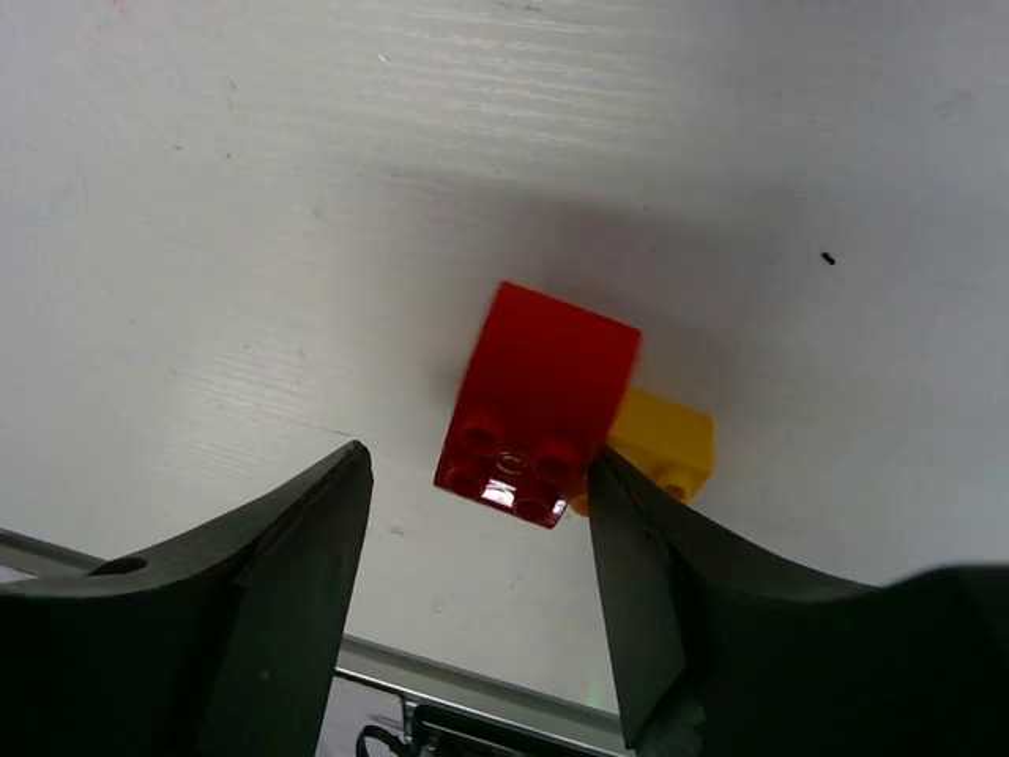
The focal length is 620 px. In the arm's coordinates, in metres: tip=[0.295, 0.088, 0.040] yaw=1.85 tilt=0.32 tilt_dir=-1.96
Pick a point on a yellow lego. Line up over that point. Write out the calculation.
Yellow lego: at (664, 437)
Where the gripper would land: (478, 456)
Offset right in the picture ≈ 0.044 m
Offset up in the picture ≈ 0.000 m
Picture right, in the arm's axes = (cos(yaw), sin(yaw)) = (cos(1.85), sin(1.85)) = (-0.276, 0.961)
Picture up, in the arm's axes = (-sin(yaw), cos(yaw)) = (-0.961, -0.276)
Move = offset right × picture right + offset up × picture up = 0.044 × (-0.276, 0.961) + 0.000 × (-0.961, -0.276) = (-0.012, 0.042) m
Goal = tip + move = (0.295, 0.088) + (-0.012, 0.042) = (0.283, 0.130) m
Length of the move = √((-0.012)² + 0.042²) = 0.044 m
Lined up already (within 0.02 m)? 0.044 ≥ 0.02, so no
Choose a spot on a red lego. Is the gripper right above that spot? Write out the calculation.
Red lego: at (552, 363)
Where the gripper would land: (478, 456)
Offset right in the picture ≈ 0.017 m
Offset up in the picture ≈ 0.034 m
Picture right, in the arm's axes = (cos(yaw), sin(yaw)) = (cos(1.85), sin(1.85)) = (-0.276, 0.961)
Picture up, in the arm's axes = (-sin(yaw), cos(yaw)) = (-0.961, -0.276)
Move = offset right × picture right + offset up × picture up = 0.017 × (-0.276, 0.961) + 0.034 × (-0.961, -0.276) = (-0.037, 0.007) m
Goal = tip + move = (0.295, 0.088) + (-0.037, 0.007) = (0.258, 0.095) m
Length of the move = √((-0.037)² + 0.007²) = 0.038 m
Lined up (within 0.02 m)? 0.038 ≥ 0.02, so no
